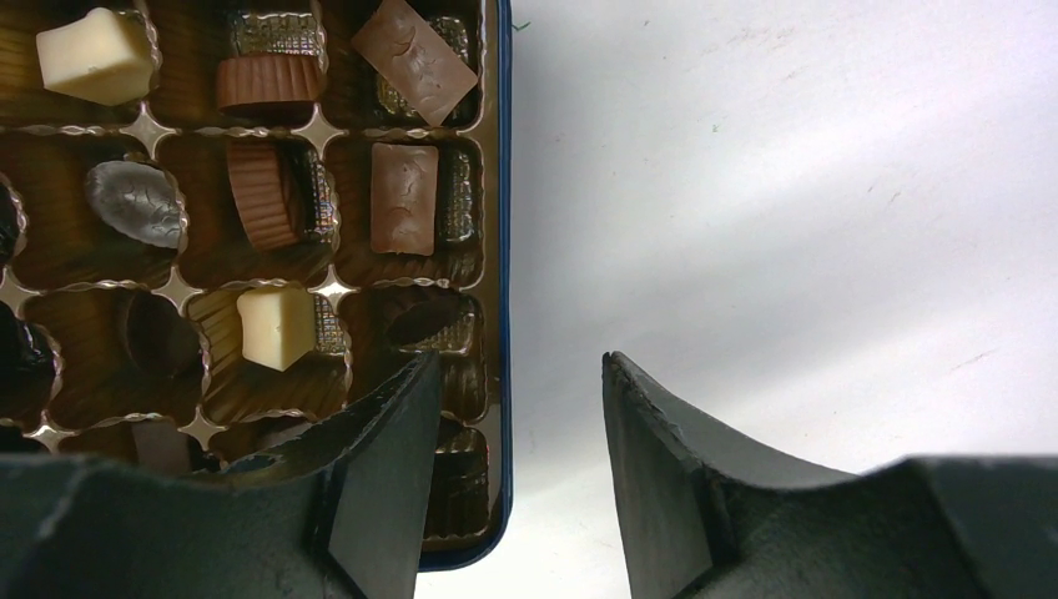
A puck slides from the white cube at (277, 308) horizontally toward the right border of the image. Will it go over the image's central vertical line?
=> yes
If the picture were mirrored top-to-bottom, would the chocolate at (402, 162) then sit nearer the bottom edge than the white cube at (277, 308)?
=> yes
After a pan to centre the white cube at (277, 308) that stops halfway, on which side of centre does the white cube at (277, 308) remain, left or right?
=> left
